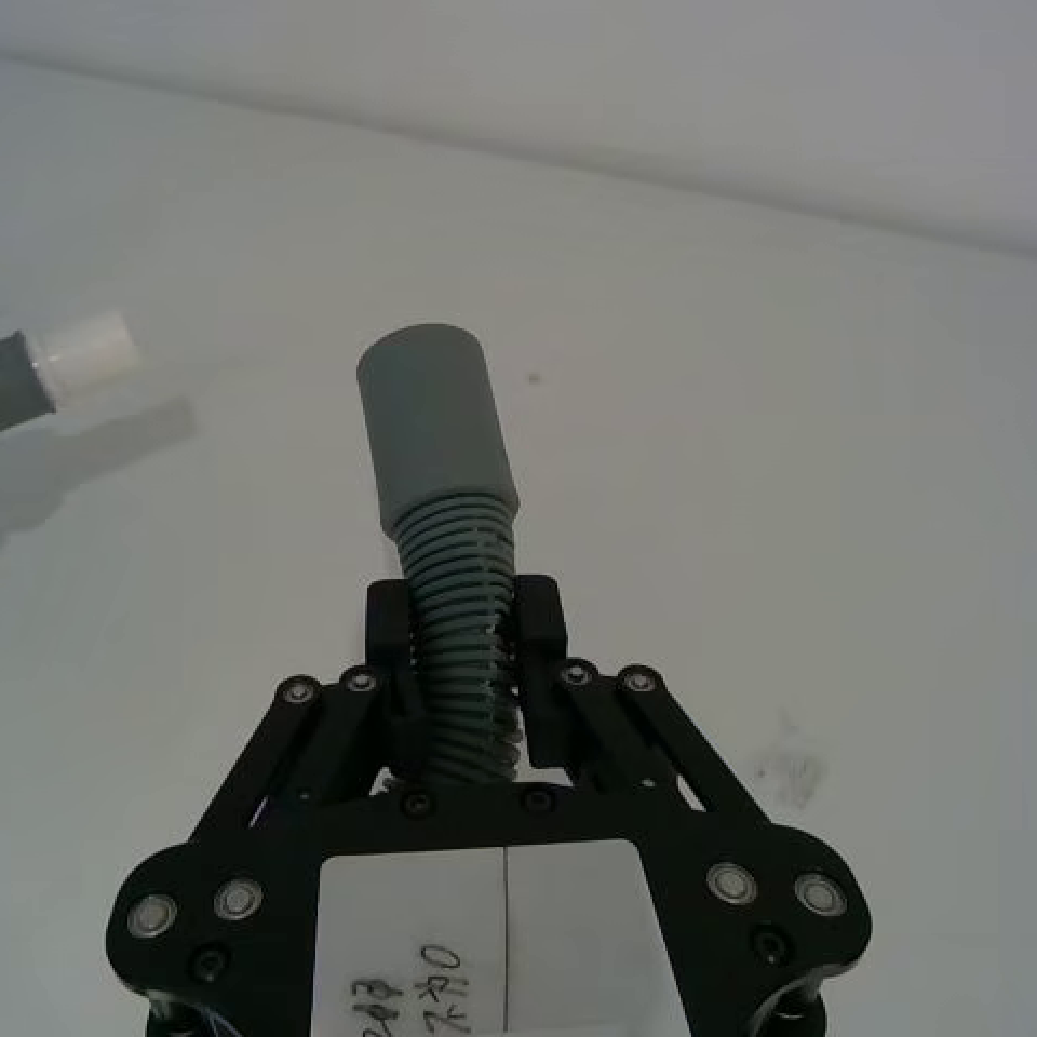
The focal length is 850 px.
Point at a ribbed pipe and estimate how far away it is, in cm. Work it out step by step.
Location: (467, 586)
Edges: (401, 562), (512, 545)
Apparent span = sqrt((512 - 401)**2 + (562 - 545)**2) = 112 px
Real span ~ 2.3 cm
Depth = focal length * real span / apparent span = 850 * 2.3 / 112 = 17.5 cm
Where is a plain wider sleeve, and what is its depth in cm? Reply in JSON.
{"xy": [431, 422], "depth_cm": 17.5}
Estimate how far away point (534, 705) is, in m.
0.151
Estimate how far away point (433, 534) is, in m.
0.169
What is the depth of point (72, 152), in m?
0.415
